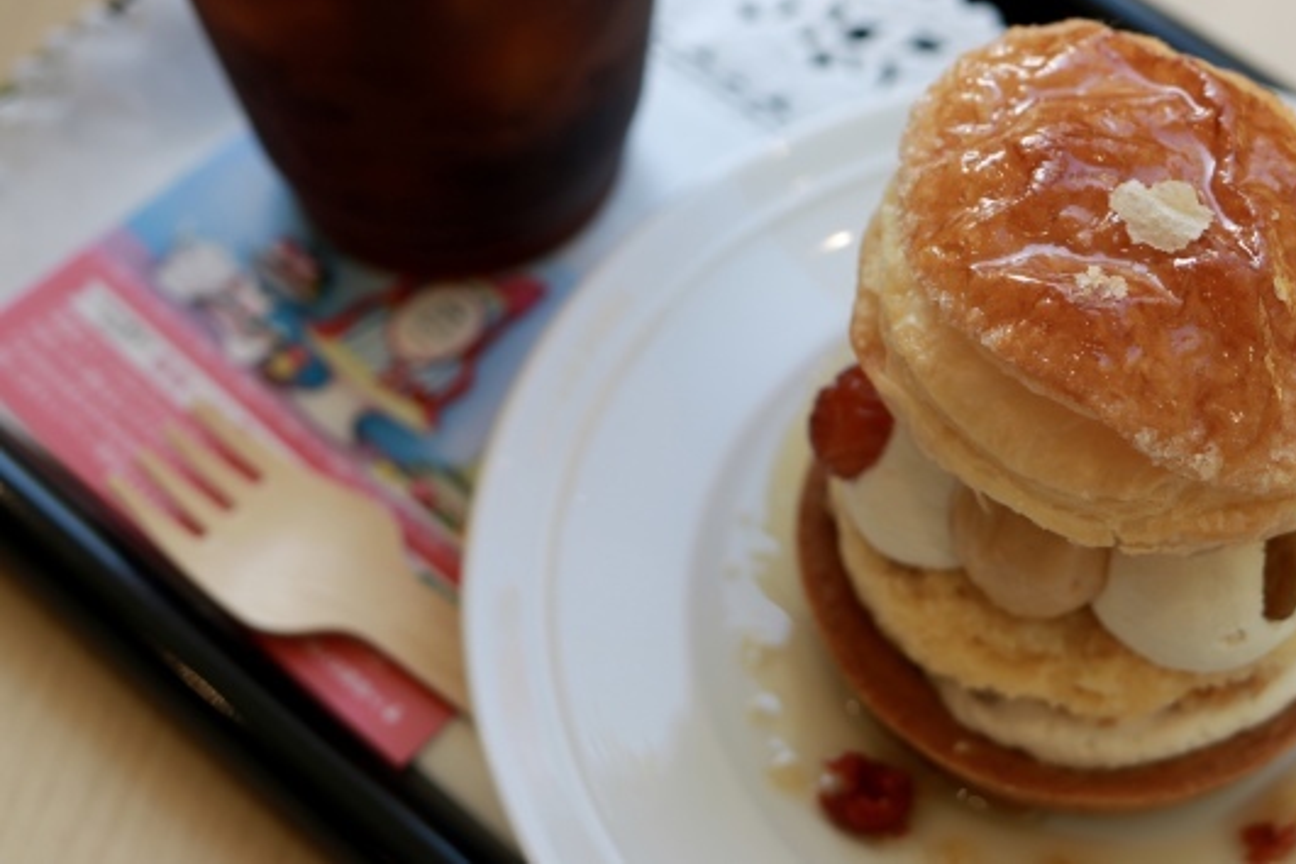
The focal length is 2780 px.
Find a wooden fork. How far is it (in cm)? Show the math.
Location: (294, 550)
Edges: (140, 455), (467, 684)
Apparent span = √((467 - 140)² + (684 - 455)²) = 399 px
True span ≈ 5.4 cm
Distance from the camera = focal length · true span / apparent span = 2780 · 5.4 / 399 = 37.6 cm
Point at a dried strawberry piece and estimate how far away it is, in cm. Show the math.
Location: (850, 425)
Edges: (845, 479), (855, 367)
Apparent span = √((855 - 845)² + (479 - 367)²) = 112 px
True span ≈ 1.4 cm
Distance from the camera = focal length · true span / apparent span = 2780 · 1.4 / 112 = 34.7 cm
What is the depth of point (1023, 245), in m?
0.32
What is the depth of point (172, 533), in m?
0.38
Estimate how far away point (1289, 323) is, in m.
0.32
